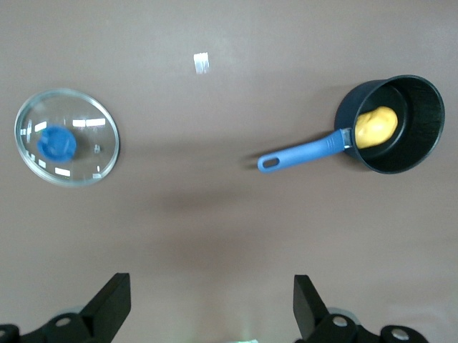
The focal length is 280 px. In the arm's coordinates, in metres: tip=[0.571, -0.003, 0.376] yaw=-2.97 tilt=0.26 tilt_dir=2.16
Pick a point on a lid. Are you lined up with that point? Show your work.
Lid: pixel (86, 153)
Spot straight below the gripper: (204, 144)
Offset right in the picture: about -0.216 m
Offset up in the picture: about -0.009 m
Picture right, in the arm's axes = (cos(yaw), sin(yaw)) = (cos(-2.97), sin(-2.97)) = (-0.985, -0.171)
Picture up, in the arm's axes = (-sin(yaw), cos(yaw)) = (0.171, -0.985)
Move = offset right * picture right + offset up * picture up = -0.216 * (-0.985, -0.171) + (-0.009) * (0.171, -0.985) = (0.211, 0.046) m
Target = tip + move = (0.571, -0.003) + (0.211, 0.046) = (0.782, 0.043) m
Length of the move = sqrt(0.211^2 + 0.046^2) = 0.216 m
Lined up (within 0.02 m)? 0.216 >= 0.02, so no
